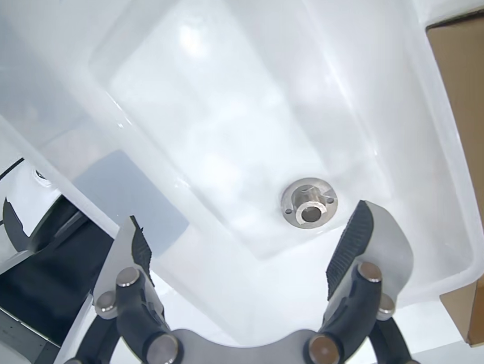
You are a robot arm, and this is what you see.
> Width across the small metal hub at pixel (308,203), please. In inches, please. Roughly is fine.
about 2 in
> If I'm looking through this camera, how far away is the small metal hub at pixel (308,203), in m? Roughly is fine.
about 0.21 m
